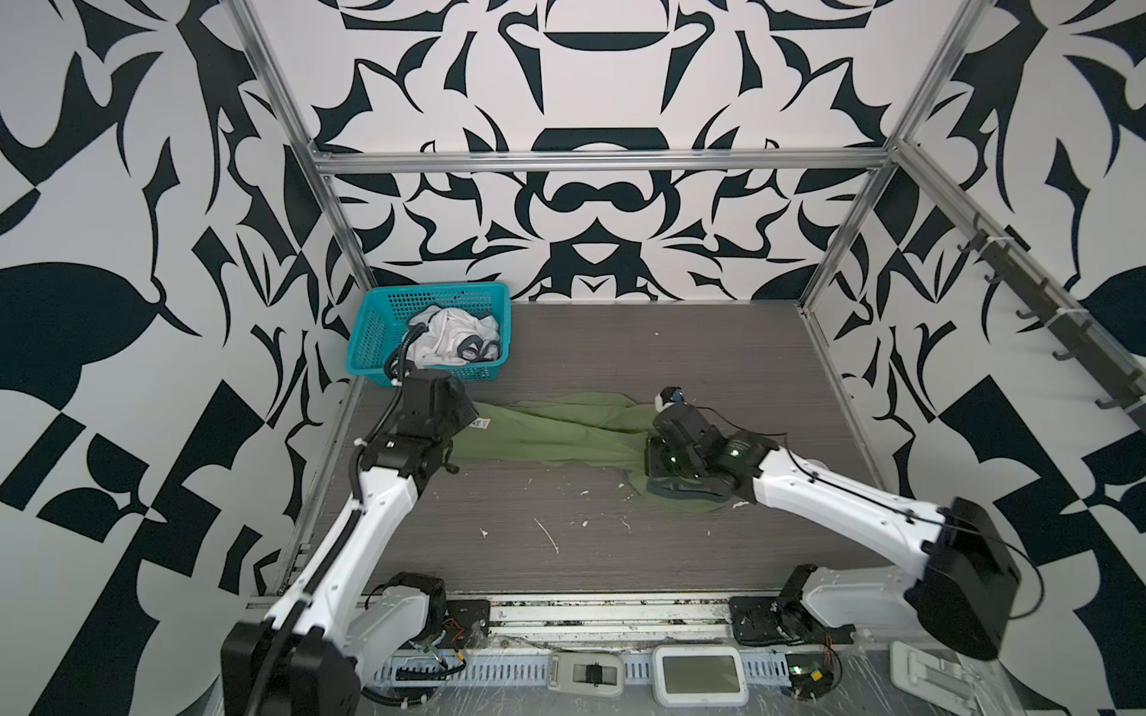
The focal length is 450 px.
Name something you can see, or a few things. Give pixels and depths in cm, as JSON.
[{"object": "small green circuit board", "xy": [811, 676], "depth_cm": 71.1}, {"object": "white digital display", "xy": [684, 675], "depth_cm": 67.0}]
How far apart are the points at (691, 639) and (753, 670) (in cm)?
9.9
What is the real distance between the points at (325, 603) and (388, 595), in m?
0.230
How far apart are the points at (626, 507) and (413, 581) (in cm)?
40.3
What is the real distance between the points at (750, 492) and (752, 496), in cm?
0.9
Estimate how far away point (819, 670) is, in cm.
71.5
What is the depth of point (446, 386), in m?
0.628
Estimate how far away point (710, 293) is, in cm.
126.8
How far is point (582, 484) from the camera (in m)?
0.910
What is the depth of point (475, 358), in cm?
99.4
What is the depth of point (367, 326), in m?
1.069
